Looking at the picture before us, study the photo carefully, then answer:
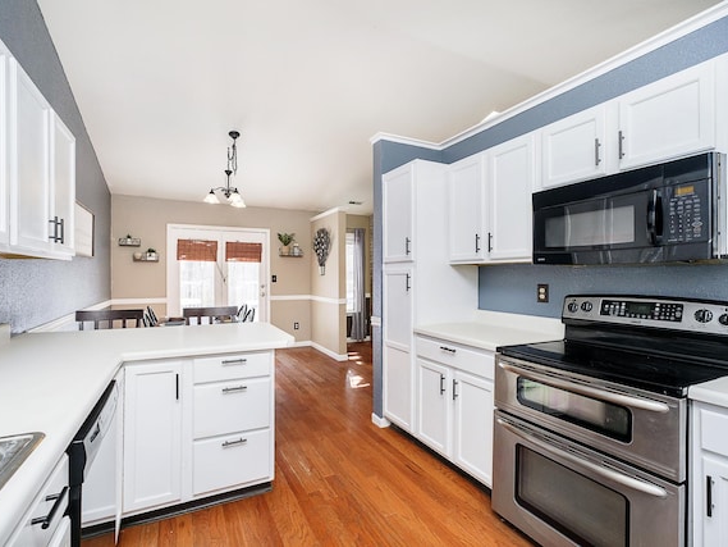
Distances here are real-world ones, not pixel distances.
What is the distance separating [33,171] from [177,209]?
4.41 m

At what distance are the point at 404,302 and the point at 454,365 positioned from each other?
2.17ft

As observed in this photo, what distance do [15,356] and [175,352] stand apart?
66 centimetres

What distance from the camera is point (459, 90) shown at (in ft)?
10.2

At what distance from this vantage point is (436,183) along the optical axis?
2.81 metres

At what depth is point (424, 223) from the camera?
9.01 ft

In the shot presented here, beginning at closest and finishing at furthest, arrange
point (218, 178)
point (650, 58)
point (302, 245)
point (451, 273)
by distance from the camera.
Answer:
point (650, 58), point (451, 273), point (218, 178), point (302, 245)

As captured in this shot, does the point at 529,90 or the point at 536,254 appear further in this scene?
the point at 529,90

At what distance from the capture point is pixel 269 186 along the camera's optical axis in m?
5.23

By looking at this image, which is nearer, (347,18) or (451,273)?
(347,18)

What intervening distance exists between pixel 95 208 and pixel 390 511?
14.3 feet

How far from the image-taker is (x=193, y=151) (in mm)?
4137

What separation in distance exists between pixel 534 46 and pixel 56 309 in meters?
4.02

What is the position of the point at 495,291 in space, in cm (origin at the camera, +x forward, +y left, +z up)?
(281, -99, -14)

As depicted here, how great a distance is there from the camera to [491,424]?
2.04 metres

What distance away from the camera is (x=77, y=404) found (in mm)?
1047

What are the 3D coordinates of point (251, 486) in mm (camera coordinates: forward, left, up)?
(2074, 647, -1216)

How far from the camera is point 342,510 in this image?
198cm

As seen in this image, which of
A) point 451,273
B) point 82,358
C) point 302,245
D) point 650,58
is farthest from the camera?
point 302,245

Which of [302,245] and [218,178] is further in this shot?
[302,245]

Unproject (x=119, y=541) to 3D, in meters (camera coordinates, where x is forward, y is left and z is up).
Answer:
(1.67, 1.15, -1.25)

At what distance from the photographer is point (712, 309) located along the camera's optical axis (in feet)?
5.38

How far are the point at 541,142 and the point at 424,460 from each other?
2.15 metres
